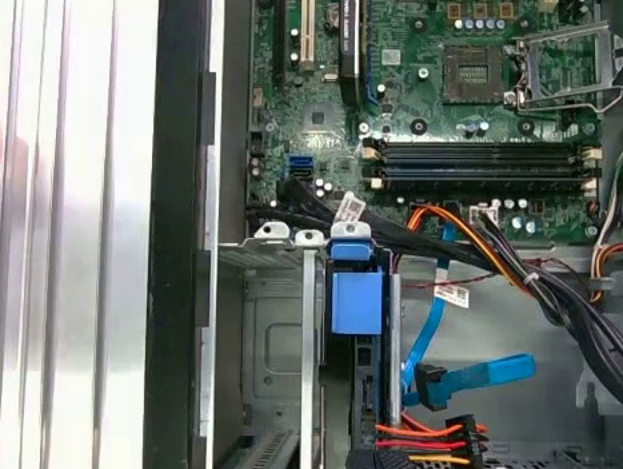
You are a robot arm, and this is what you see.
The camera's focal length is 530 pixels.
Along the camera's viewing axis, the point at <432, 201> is 36.3 centimeters out.
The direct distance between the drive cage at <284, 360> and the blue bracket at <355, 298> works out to 17.0 centimeters.
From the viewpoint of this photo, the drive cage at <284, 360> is 37.8 centimeters away.
